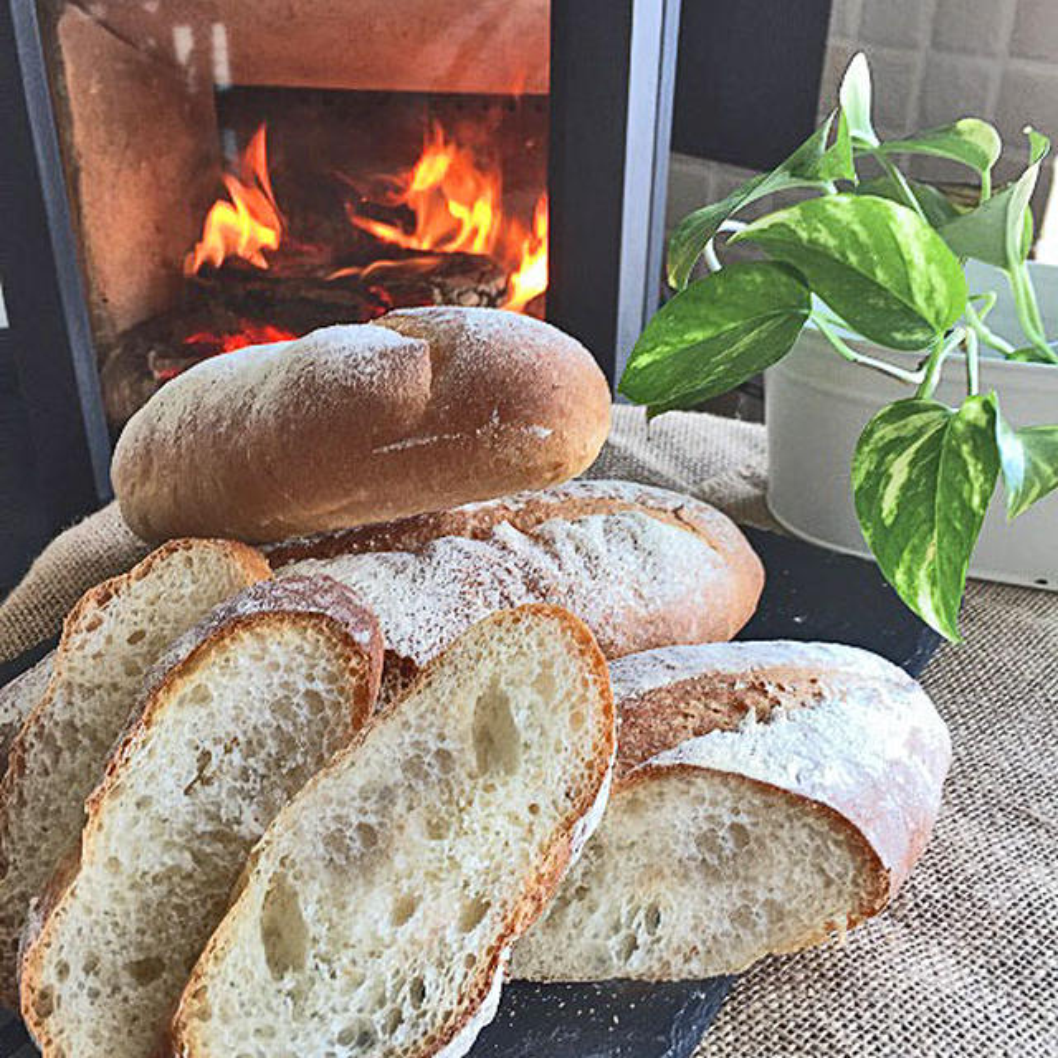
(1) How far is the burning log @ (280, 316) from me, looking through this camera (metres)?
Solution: Maybe 1.204 m.
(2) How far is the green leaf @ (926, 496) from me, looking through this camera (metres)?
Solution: Maybe 0.746 m.
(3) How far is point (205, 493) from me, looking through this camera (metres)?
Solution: Maybe 0.799 m.
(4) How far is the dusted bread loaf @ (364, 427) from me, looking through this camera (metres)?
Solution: Maybe 0.783 m.
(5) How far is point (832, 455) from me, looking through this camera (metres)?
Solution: Maybe 0.898 m.
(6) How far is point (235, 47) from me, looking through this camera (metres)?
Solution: Maybe 1.134 m.
